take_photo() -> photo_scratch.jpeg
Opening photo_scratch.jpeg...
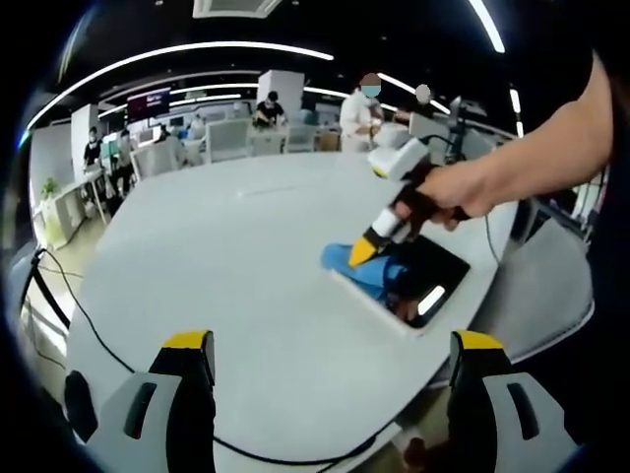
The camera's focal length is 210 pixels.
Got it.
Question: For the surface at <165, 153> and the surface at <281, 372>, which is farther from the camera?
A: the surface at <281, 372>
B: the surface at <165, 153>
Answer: B

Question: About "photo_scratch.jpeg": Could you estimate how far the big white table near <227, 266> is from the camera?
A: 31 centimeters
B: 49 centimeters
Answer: A

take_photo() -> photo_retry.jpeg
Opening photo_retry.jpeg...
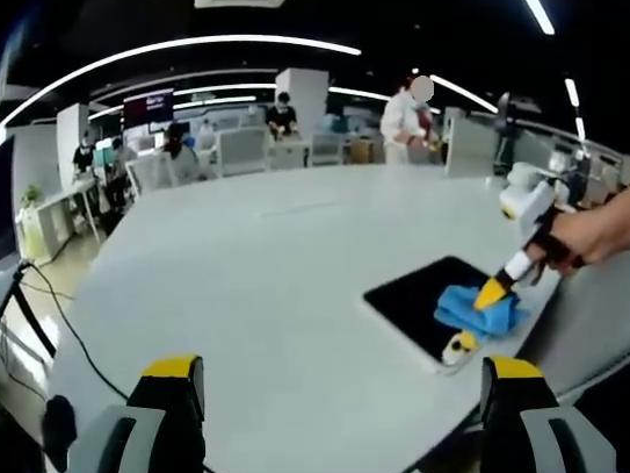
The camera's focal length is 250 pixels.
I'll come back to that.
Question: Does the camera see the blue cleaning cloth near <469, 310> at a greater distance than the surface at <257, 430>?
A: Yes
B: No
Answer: A

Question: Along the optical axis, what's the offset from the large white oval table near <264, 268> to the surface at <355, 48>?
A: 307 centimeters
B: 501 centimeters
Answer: A

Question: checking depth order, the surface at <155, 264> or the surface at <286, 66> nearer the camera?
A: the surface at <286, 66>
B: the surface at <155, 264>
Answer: B

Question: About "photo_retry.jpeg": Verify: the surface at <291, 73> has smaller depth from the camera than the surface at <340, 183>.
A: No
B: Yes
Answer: A

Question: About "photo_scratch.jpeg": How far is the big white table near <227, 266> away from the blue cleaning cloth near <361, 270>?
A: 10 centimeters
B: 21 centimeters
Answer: B

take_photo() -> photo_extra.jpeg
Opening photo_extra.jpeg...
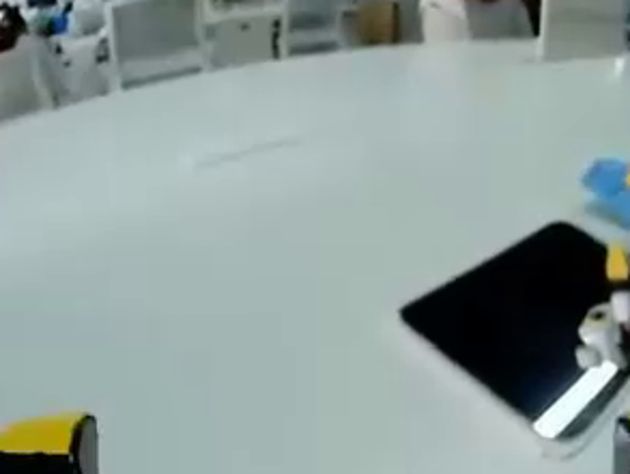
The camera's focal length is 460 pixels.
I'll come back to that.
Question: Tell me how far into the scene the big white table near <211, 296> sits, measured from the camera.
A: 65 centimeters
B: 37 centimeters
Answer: B

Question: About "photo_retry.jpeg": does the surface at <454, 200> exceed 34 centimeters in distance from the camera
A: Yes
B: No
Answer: A

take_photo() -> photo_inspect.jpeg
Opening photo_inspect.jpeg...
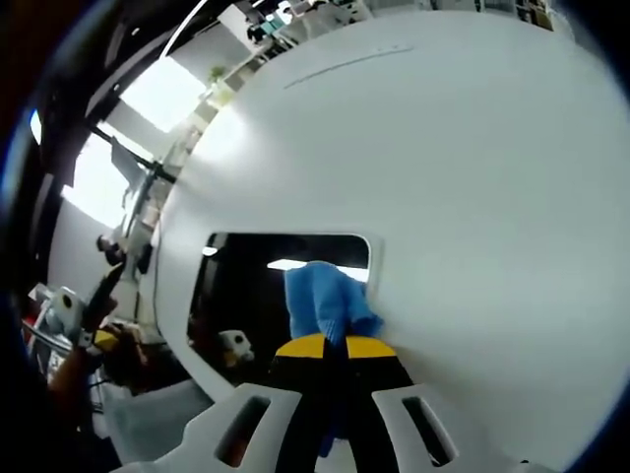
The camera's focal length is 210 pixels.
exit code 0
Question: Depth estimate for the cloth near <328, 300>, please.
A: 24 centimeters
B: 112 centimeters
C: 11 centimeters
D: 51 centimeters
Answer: C

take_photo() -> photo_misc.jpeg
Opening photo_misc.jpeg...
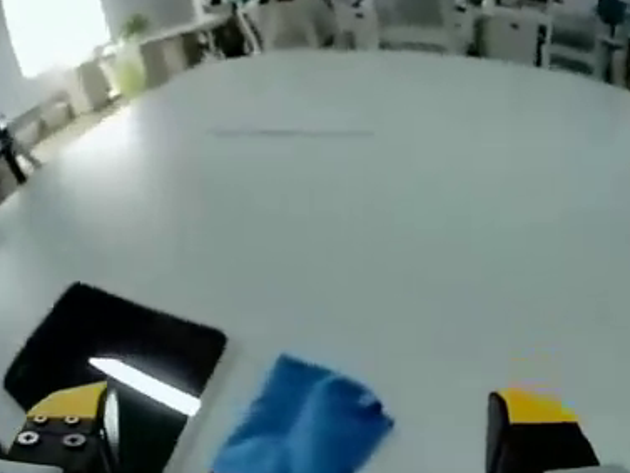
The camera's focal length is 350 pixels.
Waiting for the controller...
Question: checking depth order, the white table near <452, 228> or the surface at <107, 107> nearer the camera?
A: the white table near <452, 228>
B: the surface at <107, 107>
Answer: A

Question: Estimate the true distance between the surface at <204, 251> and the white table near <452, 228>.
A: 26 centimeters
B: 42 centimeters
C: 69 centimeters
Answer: A

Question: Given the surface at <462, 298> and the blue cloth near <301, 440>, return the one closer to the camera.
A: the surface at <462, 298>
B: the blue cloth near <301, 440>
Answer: B

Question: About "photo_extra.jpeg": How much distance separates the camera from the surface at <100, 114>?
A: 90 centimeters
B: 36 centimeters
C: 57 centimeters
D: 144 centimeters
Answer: A

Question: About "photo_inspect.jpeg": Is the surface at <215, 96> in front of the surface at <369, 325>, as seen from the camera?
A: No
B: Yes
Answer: A

